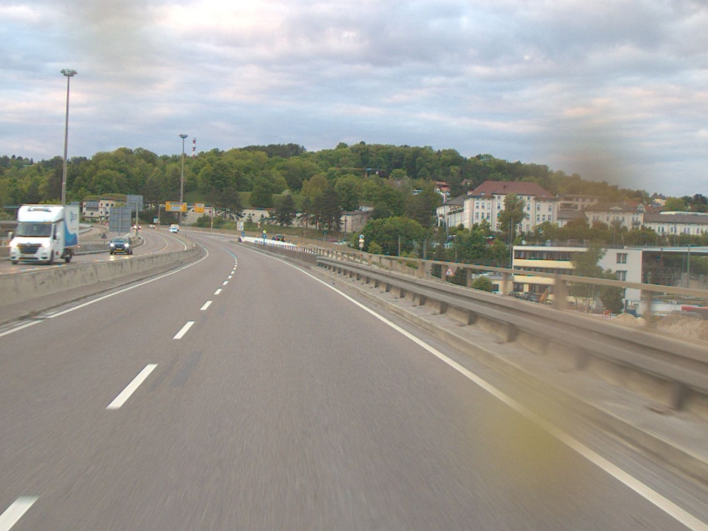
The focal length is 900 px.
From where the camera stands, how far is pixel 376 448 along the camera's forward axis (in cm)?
692

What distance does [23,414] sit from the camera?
787cm

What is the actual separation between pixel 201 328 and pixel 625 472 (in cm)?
1061

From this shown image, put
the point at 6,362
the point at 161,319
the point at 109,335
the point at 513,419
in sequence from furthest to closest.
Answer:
1. the point at 161,319
2. the point at 109,335
3. the point at 6,362
4. the point at 513,419

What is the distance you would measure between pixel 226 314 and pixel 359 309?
343cm

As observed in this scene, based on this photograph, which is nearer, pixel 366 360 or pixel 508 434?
pixel 508 434

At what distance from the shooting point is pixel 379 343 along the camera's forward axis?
1398 centimetres

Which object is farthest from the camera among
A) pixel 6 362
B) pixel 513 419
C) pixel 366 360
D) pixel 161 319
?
pixel 161 319

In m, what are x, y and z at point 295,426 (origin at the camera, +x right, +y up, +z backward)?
(-0.49, -1.29, -7.57)

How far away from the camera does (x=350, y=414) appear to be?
815 cm

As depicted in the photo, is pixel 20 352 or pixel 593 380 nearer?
pixel 593 380

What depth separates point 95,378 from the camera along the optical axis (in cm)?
1013

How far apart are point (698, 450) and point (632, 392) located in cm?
235

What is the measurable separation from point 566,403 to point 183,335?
773cm

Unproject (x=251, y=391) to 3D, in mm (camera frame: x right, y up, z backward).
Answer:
(-1074, -1260, -9407)

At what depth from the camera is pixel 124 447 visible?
264 inches

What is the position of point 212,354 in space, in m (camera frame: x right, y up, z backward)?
(-1.96, -1.17, -12.37)

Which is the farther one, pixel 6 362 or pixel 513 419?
pixel 6 362

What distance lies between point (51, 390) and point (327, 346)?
5.15m

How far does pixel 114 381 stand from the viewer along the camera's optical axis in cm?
988

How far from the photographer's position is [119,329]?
1547cm

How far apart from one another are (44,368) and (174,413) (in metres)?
3.50

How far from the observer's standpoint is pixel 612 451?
22.8ft
